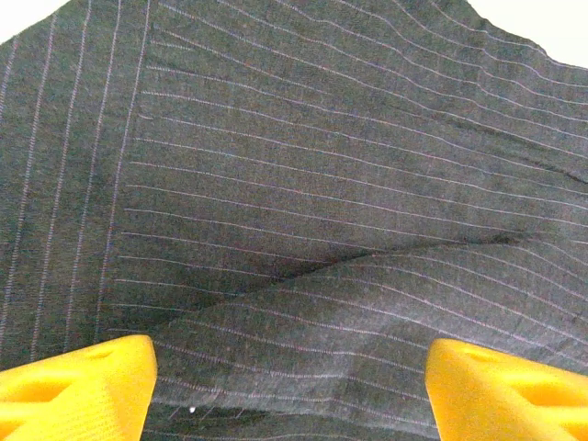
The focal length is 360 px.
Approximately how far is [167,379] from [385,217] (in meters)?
0.14

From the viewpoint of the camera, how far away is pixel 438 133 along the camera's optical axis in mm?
218

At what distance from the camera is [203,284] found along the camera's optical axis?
179mm

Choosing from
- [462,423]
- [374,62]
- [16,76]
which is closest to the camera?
[462,423]

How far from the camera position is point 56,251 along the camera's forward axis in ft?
0.54

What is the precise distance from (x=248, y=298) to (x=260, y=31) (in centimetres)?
13.8

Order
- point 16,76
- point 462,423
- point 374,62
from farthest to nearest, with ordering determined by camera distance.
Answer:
point 374,62, point 16,76, point 462,423

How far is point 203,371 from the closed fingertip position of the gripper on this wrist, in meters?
0.06

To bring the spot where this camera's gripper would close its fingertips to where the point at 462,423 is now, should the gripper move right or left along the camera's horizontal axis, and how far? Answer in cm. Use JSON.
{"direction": "right", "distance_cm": 3.6}

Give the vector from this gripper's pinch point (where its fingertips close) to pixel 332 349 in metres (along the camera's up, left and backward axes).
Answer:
(-0.021, -0.019, -0.065)

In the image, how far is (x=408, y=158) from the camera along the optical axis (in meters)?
0.21

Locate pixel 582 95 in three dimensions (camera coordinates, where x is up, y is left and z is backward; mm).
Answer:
(90, -206, -249)

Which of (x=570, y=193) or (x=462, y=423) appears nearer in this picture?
(x=462, y=423)

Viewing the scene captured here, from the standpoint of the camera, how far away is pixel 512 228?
23.2 centimetres

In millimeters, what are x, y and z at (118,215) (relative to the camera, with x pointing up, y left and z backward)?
(4, 80, -171)

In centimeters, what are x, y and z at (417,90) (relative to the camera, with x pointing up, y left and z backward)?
(8.0, -7.8, -21.5)

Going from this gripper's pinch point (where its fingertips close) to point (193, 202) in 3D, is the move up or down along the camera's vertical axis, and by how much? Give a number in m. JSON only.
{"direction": "up", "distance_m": 0.045}

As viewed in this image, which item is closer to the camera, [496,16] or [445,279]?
[445,279]

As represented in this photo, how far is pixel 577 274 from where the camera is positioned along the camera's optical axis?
0.21 metres

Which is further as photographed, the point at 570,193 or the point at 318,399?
the point at 570,193

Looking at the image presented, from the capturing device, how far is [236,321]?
0.507ft

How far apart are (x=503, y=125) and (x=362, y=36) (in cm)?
10.9

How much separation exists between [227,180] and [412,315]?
113 mm

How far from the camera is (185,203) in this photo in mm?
179

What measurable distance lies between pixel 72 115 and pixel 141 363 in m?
0.13

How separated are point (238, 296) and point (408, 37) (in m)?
0.18

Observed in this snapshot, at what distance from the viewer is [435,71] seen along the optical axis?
218mm
